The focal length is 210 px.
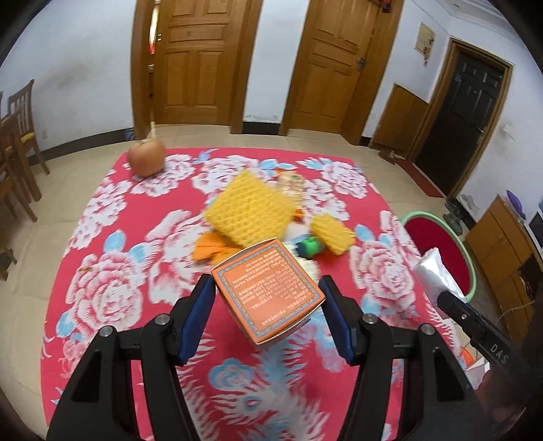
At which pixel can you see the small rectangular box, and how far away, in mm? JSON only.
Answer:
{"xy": [270, 293], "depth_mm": 101}

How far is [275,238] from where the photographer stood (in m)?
0.123

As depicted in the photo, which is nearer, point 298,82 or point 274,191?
point 274,191

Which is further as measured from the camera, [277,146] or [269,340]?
[277,146]

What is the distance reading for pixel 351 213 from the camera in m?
0.333

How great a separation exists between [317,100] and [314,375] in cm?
229.7

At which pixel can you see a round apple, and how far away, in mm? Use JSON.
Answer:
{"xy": [147, 157], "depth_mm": 279}

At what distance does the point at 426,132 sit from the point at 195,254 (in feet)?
10.051

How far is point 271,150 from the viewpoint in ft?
1.427

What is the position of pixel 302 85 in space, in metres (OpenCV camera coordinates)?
(0.328, -1.370, 1.707)

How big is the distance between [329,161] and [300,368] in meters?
0.418

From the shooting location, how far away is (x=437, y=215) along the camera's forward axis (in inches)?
58.98

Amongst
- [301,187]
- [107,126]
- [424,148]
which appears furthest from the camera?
[424,148]

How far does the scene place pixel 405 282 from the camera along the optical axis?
0.811 feet

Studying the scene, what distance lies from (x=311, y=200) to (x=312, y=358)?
238 mm

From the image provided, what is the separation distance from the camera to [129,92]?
3.779ft

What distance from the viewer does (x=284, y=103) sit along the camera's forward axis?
163.9cm

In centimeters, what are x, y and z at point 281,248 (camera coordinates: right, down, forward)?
(0.7, 1.4, 11.9)

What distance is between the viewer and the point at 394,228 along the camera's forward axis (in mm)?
329
